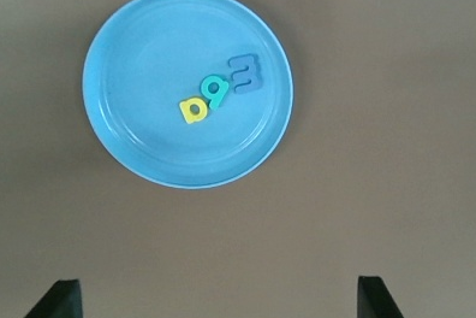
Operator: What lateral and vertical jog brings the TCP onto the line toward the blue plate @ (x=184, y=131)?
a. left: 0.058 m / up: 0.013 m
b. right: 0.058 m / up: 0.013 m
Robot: a
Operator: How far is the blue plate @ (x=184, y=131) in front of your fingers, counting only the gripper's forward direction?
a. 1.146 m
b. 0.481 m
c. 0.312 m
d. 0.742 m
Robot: c
